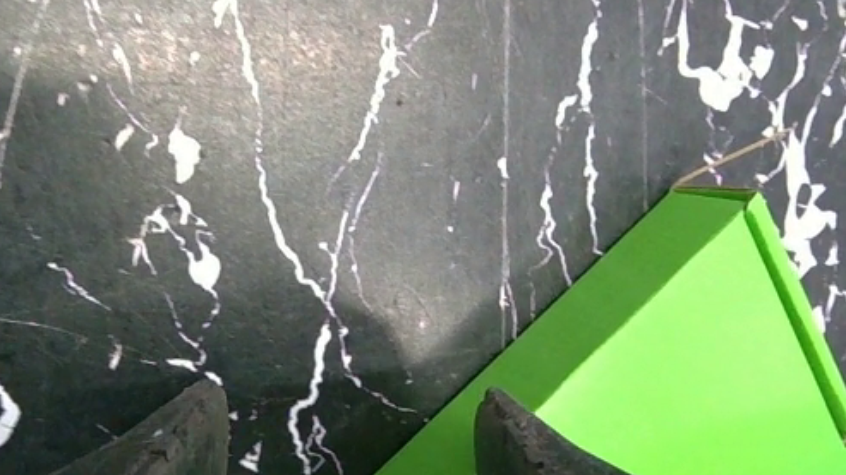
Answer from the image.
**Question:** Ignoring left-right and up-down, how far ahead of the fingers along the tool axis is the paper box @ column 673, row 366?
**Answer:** 0.5 inches

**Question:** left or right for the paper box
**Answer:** Right

